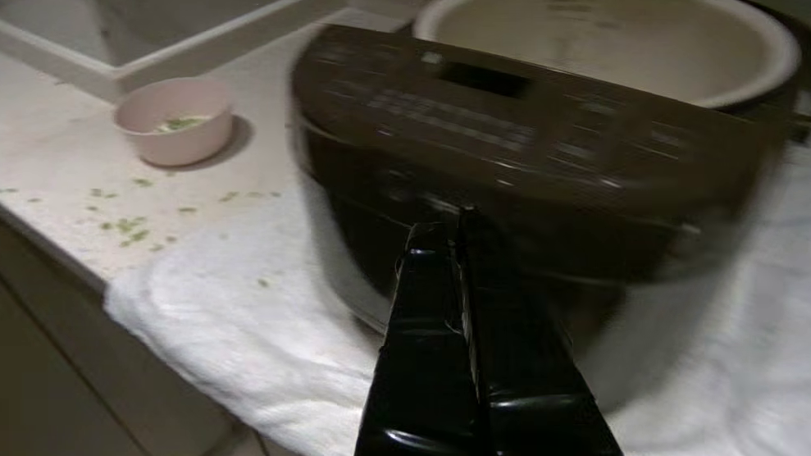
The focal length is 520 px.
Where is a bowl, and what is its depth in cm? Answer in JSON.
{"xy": [173, 117], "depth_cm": 60.0}
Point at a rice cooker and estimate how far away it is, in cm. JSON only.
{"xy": [574, 105], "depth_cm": 22.4}
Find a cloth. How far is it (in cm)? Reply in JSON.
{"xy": [781, 430], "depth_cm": 31.3}
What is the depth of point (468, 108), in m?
0.229
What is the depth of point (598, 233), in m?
0.200
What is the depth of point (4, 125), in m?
0.609
